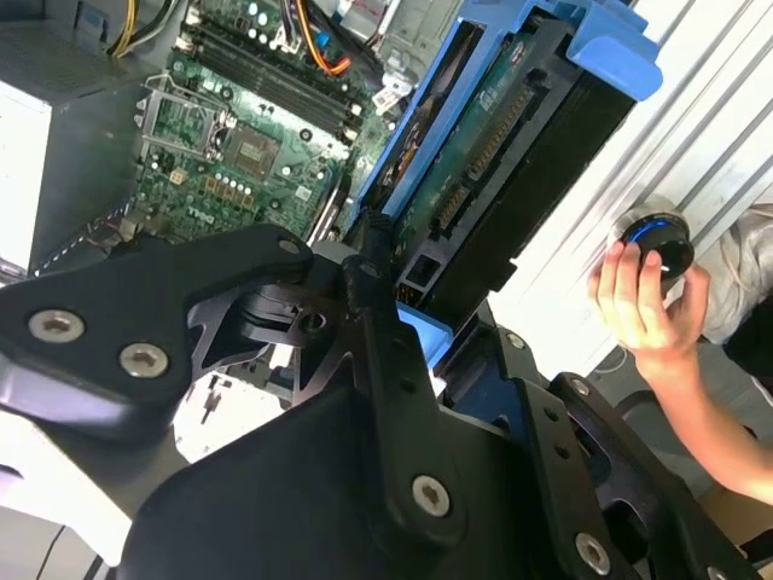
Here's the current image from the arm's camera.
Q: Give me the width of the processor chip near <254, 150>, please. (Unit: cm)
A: 4.1 cm
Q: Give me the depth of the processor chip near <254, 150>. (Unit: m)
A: 0.431 m
